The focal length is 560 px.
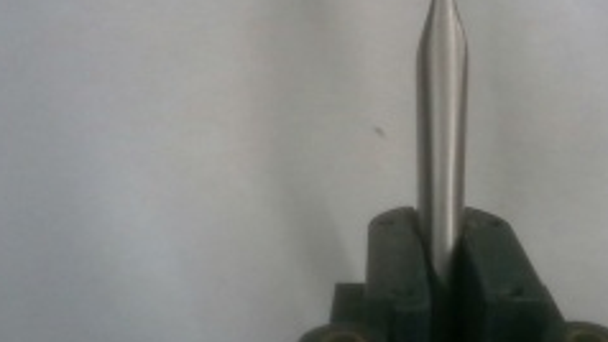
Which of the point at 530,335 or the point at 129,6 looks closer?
the point at 530,335

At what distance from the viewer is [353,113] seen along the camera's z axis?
153 millimetres

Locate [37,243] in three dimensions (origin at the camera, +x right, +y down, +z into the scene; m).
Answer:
(-0.061, 0.017, 0.137)

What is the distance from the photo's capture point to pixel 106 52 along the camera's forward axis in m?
0.15

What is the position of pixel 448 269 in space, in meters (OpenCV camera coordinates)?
(0.023, 0.016, 0.085)

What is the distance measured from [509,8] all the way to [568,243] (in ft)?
0.24

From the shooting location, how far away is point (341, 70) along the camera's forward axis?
0.16 metres

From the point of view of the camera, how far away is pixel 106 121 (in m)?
0.15

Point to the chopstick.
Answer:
(440, 75)

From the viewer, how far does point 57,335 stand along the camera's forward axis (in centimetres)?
13.2

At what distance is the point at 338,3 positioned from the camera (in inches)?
6.32

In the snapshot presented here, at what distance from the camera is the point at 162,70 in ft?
0.49

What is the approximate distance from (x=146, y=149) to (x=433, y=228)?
8.4cm

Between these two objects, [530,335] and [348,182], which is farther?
[348,182]

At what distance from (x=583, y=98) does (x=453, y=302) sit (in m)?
0.11

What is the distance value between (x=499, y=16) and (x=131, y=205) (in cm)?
11.7

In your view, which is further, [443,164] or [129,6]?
[129,6]

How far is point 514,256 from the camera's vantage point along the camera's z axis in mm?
79
